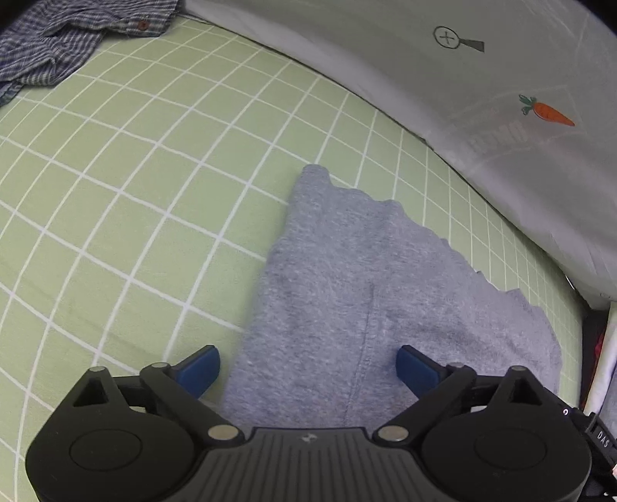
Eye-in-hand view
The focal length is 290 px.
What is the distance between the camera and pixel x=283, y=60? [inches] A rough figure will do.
10
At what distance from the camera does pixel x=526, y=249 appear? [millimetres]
364
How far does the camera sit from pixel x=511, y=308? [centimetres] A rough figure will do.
26
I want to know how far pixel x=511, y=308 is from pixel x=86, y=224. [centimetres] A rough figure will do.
39
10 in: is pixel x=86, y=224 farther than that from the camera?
No.
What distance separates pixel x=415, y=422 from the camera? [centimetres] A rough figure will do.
6
